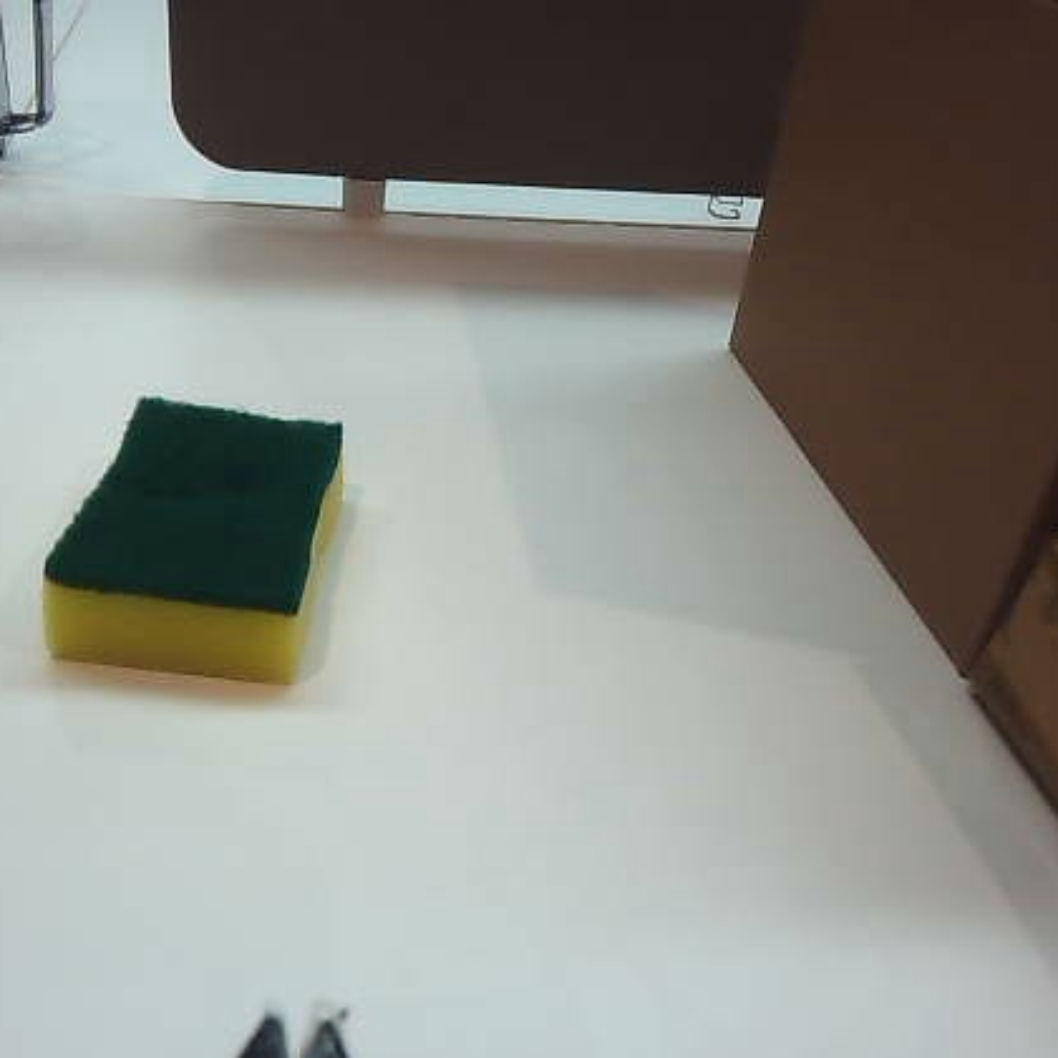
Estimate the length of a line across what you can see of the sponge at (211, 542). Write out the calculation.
True span ~ 7.0 cm
Edges: (72, 523), (317, 557)
Span in pixels = sqrt((317 - 72)**2 + (557 - 523)**2) = 247 px
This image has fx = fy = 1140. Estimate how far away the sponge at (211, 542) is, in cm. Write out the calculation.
Depth = focal length * true span / span in pixels = 1140 * 7.0 / 247 = 32.3 cm
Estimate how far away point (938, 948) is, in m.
0.266
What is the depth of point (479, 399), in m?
0.471
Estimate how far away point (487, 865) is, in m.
0.275
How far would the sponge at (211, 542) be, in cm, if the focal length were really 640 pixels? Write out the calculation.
Depth = focal length * true span / span in pixels = 640 * 7.0 / 247 = 18.1 cm
